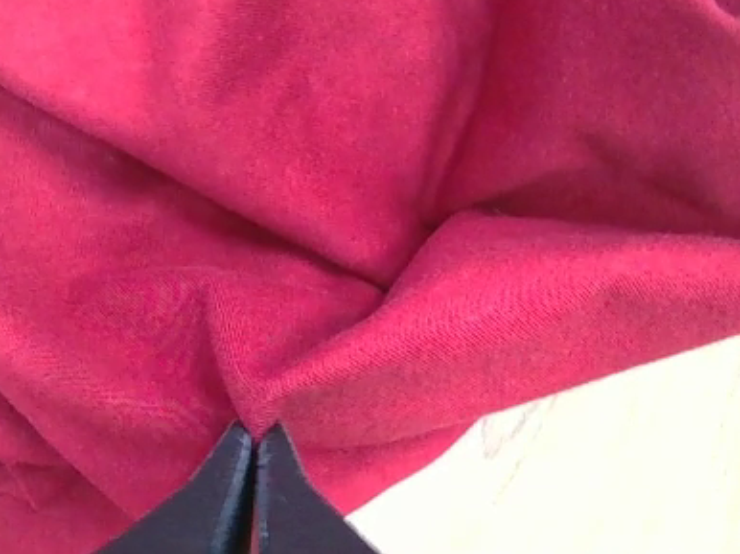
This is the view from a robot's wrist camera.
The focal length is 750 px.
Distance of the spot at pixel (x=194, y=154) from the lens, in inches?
6.6 inches
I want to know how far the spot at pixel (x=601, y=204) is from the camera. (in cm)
19.1 centimetres
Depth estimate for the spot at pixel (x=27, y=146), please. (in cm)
17.3 centimetres
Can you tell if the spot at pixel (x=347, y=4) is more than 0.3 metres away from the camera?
no
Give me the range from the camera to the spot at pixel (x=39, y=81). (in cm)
15.8 centimetres
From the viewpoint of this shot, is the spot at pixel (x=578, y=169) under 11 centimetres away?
no
